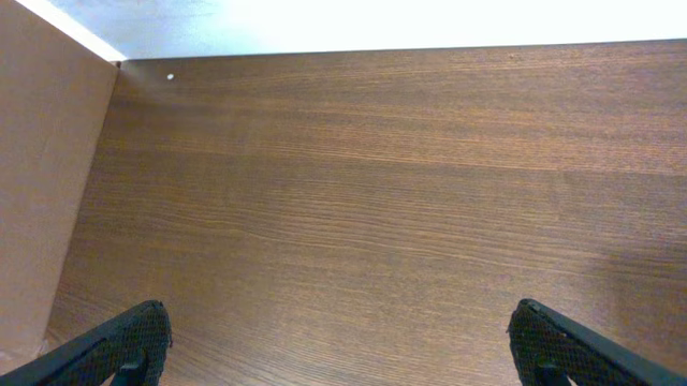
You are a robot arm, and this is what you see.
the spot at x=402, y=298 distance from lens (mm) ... 367
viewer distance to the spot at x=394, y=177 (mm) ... 401
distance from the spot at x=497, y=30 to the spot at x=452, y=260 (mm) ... 260
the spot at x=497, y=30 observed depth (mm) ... 387
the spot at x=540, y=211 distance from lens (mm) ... 355
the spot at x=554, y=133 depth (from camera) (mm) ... 369
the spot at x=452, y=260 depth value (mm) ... 364
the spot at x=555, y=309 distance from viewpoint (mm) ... 332
